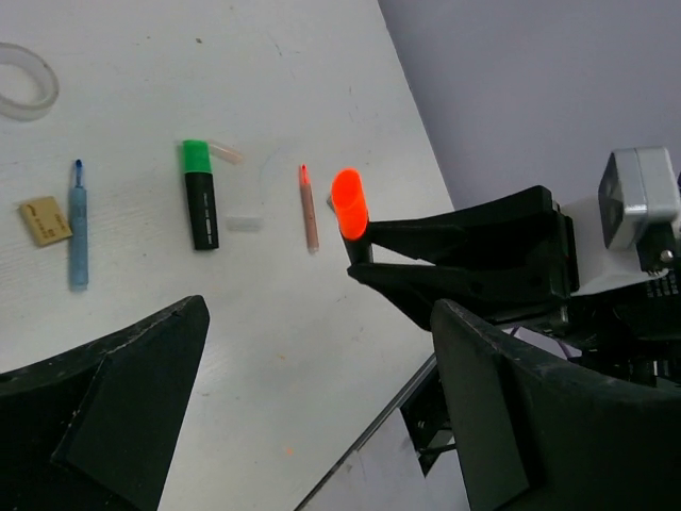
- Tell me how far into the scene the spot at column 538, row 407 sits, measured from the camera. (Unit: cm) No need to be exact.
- ~7 cm
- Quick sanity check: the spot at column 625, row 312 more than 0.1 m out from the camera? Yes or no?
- Yes
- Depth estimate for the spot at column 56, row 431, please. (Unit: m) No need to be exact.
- ~0.07 m
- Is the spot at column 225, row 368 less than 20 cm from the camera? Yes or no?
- No
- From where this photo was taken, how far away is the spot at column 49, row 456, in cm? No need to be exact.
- ~7 cm
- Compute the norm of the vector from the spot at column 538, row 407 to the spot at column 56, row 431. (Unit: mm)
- ~83 mm
